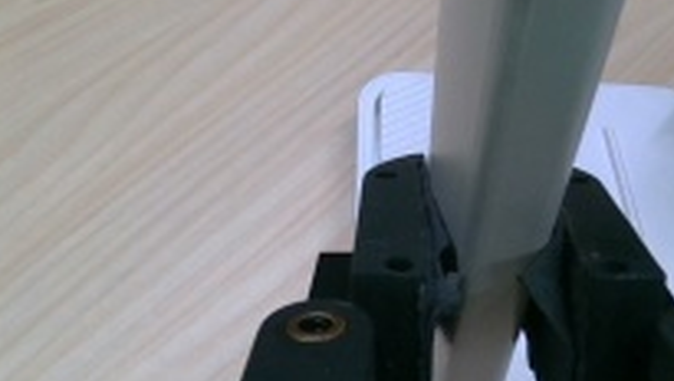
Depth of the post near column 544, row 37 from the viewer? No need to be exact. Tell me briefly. Its depth is about 6 centimeters.
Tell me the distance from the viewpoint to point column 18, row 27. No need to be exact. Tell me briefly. I'd say 30 centimeters.
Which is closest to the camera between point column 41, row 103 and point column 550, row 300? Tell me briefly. Point column 550, row 300 is closer.
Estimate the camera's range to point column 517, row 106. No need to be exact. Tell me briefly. About 7 centimeters.
